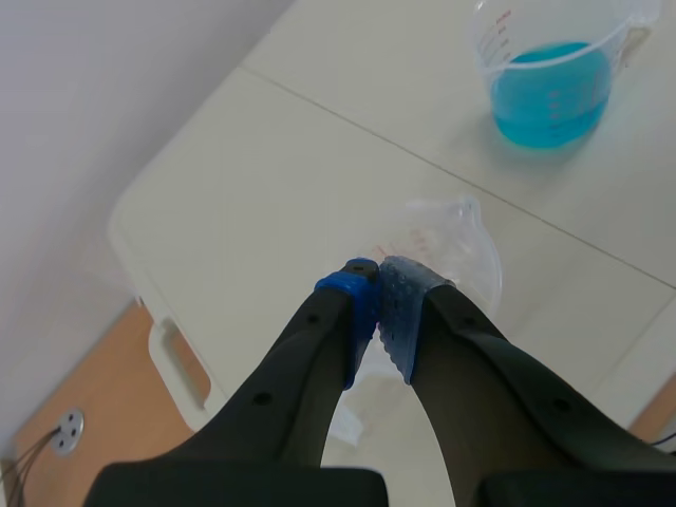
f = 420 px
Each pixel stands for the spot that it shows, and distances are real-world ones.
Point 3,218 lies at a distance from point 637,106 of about 0.734 m.
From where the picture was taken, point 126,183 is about 0.655 m away.
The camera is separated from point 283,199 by 0.396 m.
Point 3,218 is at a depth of 0.571 m.
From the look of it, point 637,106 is 0.282 m from the camera.
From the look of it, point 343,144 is 0.390 m from the camera.
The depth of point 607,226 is 0.258 m.
